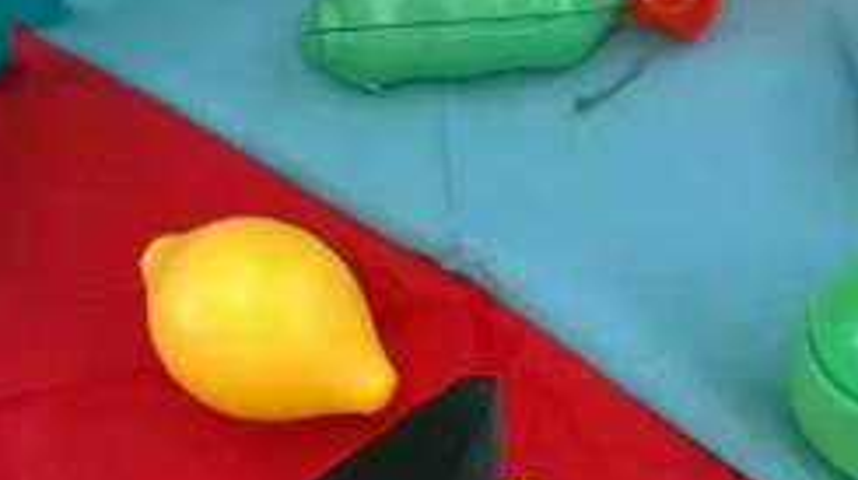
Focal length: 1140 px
The lemon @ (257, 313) lands on which side, right or left, if the image is flipped top-to-bottom? -> left
If a hand at the photo's centre reaches for the lemon, does it go right or left? -> left
